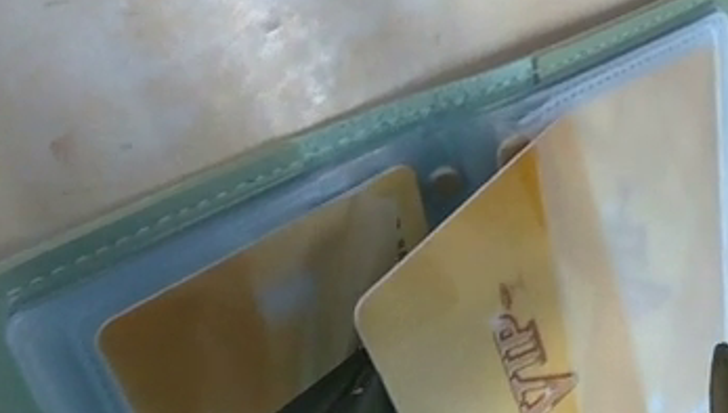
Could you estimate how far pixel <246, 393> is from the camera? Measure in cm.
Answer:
I'd say 15.2 cm.
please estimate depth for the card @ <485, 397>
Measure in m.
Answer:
The card @ <485, 397> sits about 0.155 m away.
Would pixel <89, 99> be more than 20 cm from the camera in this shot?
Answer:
no
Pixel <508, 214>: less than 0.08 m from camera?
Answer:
no
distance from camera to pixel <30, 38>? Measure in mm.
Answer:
The depth is 126 mm.
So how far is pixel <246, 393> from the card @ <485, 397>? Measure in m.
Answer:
Around 0.040 m.
